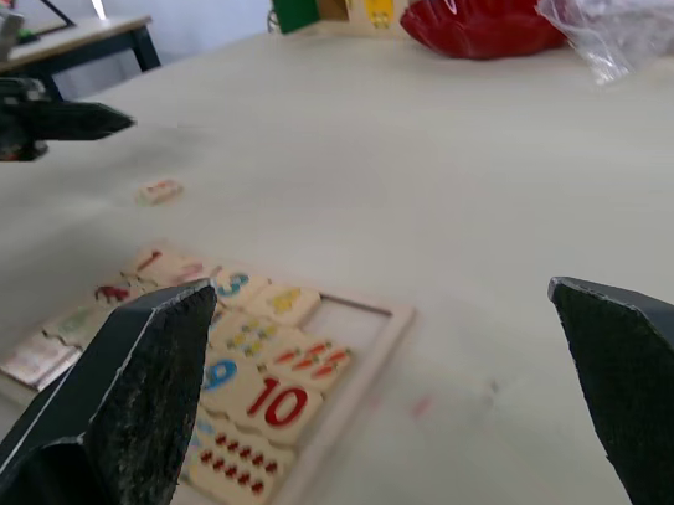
What depth does the camera see point (603, 350) at?
[A] 83 mm
[B] 151 mm
A
What depth does the camera see point (307, 444) at?
[A] 501 mm
[B] 189 mm
[C] 308 mm
B
What depth does the camera see point (296, 356) at?
[A] 48 mm
[B] 226 mm
[C] 492 mm
[D] 104 mm
B
What depth does the camera see point (291, 420) at?
[A] 198 mm
[B] 382 mm
[C] 738 mm
[D] 1424 mm
A
What depth does the camera see point (124, 431) at?
[A] 62 mm
[B] 33 mm
A
What depth does the camera see point (384, 462) at?
[A] 301 mm
[B] 180 mm
B
Check: point (128, 196) nearer than 630 mm to camera?
[A] Yes
[B] No
A
